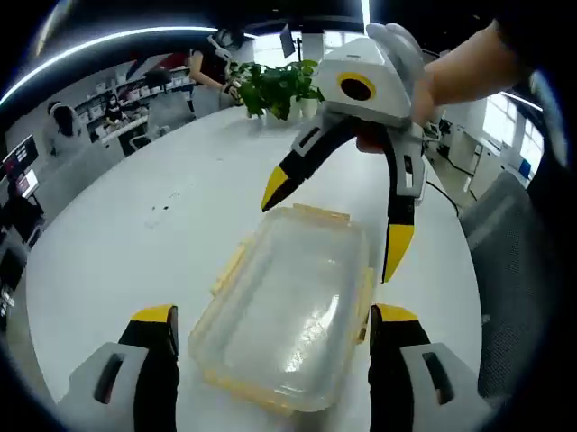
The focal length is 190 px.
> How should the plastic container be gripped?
Gently, by opposite sides
> Does the potted plant at (279, 85) fall at a range of less than 800 mm from the camera? True or false?
true
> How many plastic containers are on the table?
Just one
> How far back from the lens is the white table at (125, 243)?
around 260 mm
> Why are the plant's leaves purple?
The plant's leaves are green, not purple.
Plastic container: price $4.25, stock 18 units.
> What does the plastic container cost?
The plastic container costs $4.25.
> How far are the spot at pixel (385, 293) and the spot at pixel (437, 290) from each other?
around 90 mm
> what is distance of the spot at pixel (148, 298) to the camera
around 189 mm
